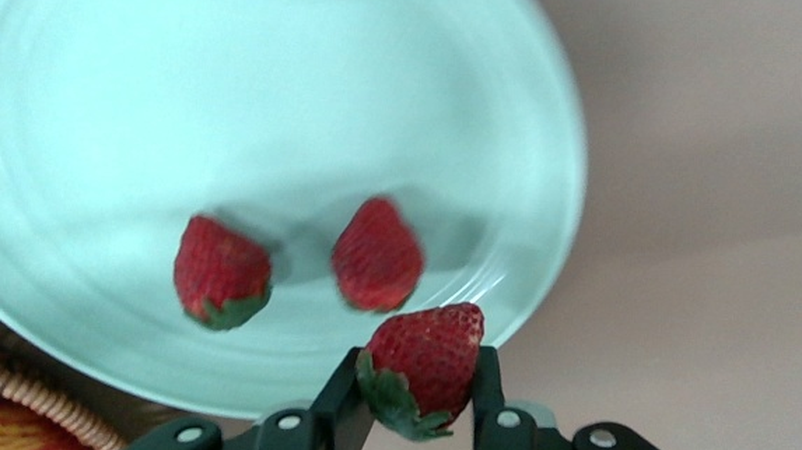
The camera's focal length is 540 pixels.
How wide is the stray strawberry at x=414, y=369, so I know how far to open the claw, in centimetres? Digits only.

3

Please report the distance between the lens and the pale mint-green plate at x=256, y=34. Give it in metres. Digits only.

0.16

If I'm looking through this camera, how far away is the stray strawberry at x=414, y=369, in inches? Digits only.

5

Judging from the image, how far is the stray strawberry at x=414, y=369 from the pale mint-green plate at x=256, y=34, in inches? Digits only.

4

